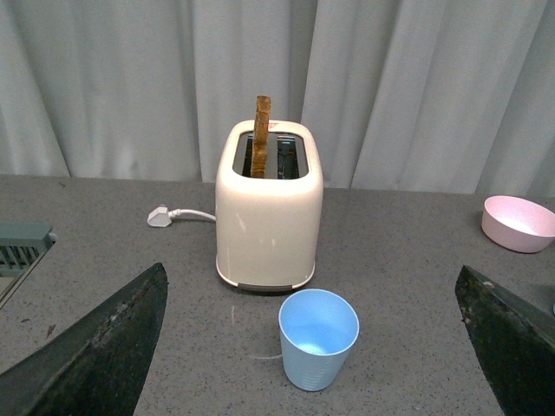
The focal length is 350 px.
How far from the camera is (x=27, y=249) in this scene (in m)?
0.541

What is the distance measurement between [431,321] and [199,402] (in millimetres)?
300

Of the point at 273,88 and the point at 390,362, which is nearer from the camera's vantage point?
the point at 390,362

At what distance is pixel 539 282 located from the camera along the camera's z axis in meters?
0.517

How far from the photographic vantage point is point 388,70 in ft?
1.889

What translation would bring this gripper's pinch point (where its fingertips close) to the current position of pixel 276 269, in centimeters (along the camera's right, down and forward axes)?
(-1.1, 5.3, 33.7)

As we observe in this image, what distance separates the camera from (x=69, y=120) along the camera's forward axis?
2.169 ft

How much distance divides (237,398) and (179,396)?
5.8 centimetres

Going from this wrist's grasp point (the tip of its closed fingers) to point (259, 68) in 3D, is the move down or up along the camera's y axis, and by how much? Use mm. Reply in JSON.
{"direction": "up", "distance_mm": 265}

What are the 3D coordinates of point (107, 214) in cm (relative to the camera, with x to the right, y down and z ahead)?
(-29.8, 0.3, 60.8)

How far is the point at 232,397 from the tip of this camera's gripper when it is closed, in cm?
30.8

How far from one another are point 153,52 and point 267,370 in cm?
52.5

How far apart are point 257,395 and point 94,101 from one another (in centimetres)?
58.3

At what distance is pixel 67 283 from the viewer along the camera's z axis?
468 mm

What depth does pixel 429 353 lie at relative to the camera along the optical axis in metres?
0.406

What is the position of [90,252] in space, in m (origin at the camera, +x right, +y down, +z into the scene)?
(-0.284, 0.060, 0.524)

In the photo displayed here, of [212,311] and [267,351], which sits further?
[212,311]

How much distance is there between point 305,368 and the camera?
32.8cm

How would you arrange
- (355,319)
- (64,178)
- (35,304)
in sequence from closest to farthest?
(355,319)
(35,304)
(64,178)

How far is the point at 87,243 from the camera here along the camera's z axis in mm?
541

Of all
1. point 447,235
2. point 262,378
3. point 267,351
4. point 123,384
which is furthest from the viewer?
point 447,235

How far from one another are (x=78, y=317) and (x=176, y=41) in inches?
17.81

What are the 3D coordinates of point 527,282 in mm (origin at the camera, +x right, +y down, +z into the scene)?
(377, 105, 516)

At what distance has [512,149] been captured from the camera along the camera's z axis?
2.241 feet

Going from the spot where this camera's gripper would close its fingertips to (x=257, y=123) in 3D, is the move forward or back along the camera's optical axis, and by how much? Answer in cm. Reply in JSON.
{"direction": "forward", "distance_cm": 27.8}

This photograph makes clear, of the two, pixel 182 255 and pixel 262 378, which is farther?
pixel 182 255

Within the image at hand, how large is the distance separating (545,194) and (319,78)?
1.854 feet
